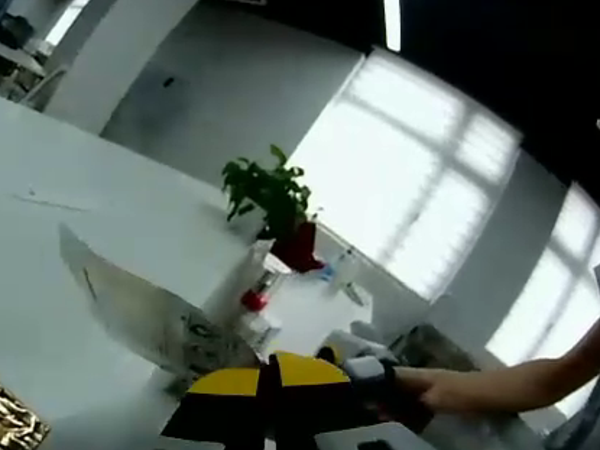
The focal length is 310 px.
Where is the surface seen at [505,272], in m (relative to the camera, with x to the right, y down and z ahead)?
(1.828, 0.426, 2.235)

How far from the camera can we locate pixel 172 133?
9.766 ft

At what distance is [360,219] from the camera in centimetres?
261.3

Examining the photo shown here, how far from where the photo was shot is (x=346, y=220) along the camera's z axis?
263.8 cm

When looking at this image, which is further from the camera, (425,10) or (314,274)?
(425,10)

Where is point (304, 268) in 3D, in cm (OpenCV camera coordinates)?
(1.9, 17.2, 121.3)

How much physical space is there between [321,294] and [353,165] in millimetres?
1792

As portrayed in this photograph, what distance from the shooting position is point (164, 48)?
3106mm

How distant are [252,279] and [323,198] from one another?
2466 mm

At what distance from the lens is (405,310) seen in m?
2.414

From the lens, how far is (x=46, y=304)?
0.728 ft

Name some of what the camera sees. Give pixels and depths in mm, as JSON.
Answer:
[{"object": "potted plant", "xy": [272, 193], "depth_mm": 1091}]

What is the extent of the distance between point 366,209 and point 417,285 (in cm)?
79.5

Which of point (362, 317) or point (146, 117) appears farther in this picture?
point (146, 117)

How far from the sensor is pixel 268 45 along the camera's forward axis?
2909 mm

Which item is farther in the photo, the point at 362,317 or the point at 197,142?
the point at 197,142

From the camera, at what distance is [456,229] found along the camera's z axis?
7.897 feet

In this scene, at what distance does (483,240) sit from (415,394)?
2.547 meters
